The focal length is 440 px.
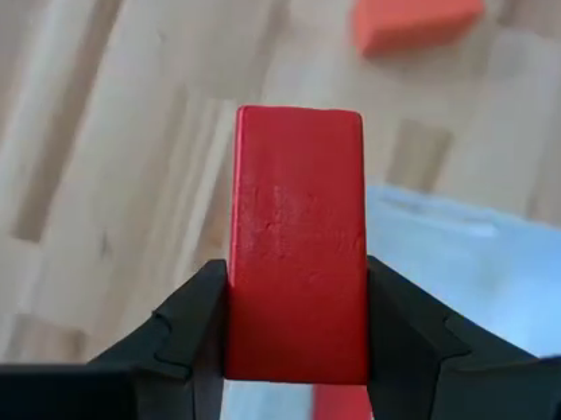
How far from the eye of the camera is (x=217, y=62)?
0.26m

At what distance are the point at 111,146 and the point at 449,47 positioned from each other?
207mm

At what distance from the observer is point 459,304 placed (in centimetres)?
25.0

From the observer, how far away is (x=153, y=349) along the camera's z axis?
2.43 inches

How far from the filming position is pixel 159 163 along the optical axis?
0.817ft

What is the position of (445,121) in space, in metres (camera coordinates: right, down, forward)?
(0.095, -0.051, 0.258)

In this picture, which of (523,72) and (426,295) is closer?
(426,295)

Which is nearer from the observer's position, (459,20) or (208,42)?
(459,20)

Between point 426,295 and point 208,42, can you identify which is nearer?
point 426,295

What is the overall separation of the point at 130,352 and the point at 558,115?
28.1 cm

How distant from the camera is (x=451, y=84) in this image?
26.0 cm

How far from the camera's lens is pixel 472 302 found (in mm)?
251

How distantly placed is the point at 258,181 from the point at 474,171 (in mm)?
200

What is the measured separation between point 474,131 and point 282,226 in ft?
0.68

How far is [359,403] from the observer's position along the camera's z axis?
0.23 m

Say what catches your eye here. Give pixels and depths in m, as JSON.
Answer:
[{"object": "red block", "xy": [297, 263], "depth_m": 0.090}]

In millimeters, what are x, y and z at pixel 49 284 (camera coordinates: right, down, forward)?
(-133, 43, 241)

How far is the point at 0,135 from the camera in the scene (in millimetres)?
246
